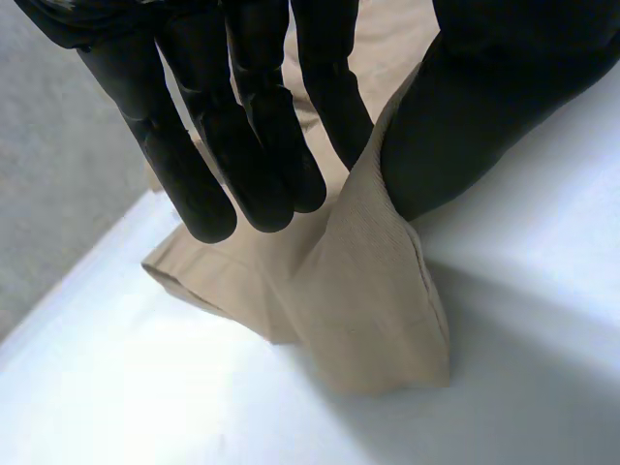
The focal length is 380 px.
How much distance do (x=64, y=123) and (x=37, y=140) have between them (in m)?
0.047

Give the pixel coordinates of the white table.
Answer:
(146, 408)

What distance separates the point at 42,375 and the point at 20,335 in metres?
0.143

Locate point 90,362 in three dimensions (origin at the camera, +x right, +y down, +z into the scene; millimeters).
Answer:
(-267, 154, 457)

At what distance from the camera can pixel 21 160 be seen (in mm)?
569

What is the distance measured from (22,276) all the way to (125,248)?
0.182 metres

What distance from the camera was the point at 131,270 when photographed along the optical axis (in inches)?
21.25

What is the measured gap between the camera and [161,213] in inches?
23.38

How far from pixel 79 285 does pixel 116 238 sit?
0.089m

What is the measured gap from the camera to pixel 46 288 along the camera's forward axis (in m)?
0.625

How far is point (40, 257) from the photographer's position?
0.609 metres

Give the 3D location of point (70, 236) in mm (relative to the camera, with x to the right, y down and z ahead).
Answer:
(-399, 2, 625)

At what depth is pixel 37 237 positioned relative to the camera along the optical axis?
23.69 inches

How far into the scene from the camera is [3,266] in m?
0.588

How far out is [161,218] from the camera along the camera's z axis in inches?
23.06
